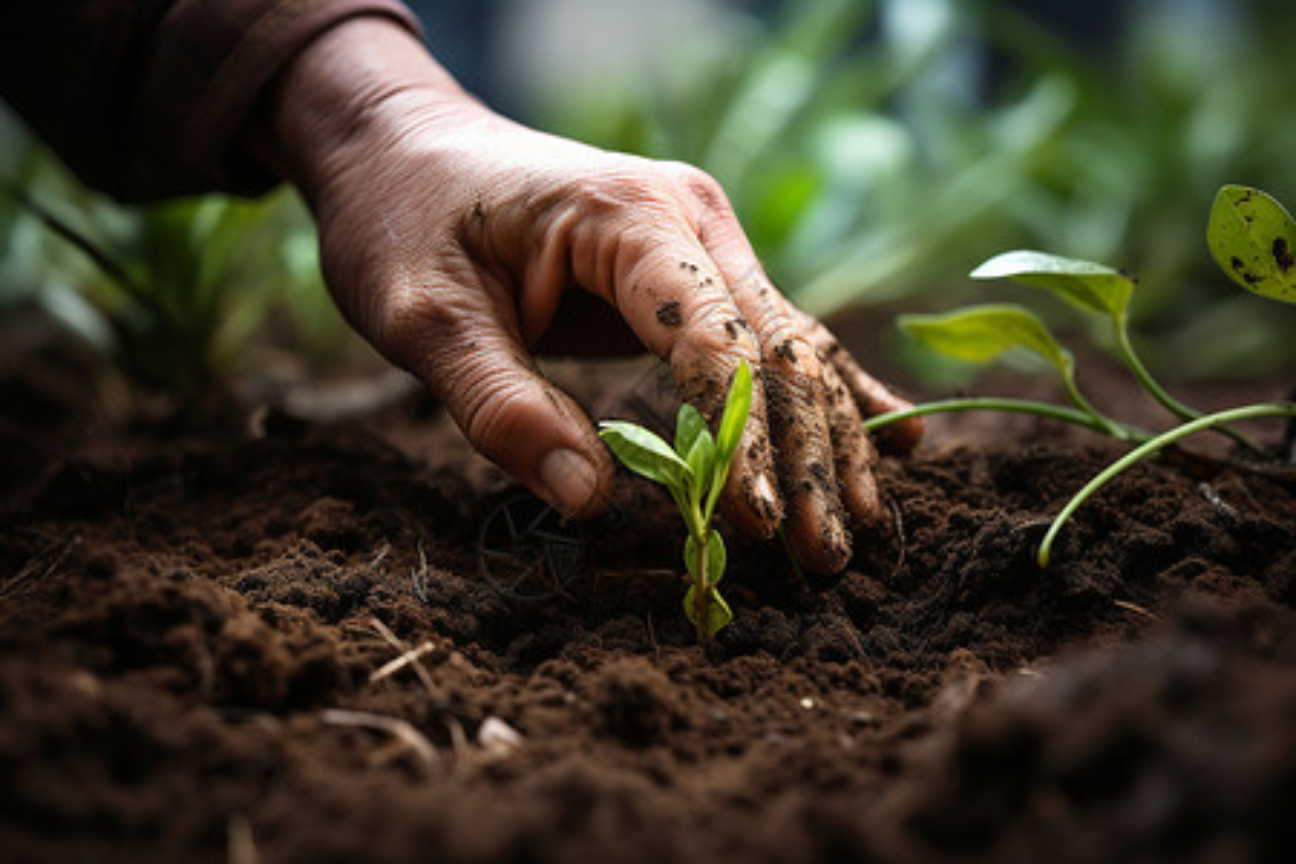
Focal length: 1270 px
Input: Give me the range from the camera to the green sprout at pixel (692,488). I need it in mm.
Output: about 312 mm
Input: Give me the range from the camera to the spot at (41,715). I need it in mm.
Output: about 246 mm
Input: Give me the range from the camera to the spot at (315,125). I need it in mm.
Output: about 419 mm
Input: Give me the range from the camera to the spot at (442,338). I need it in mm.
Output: about 362 mm
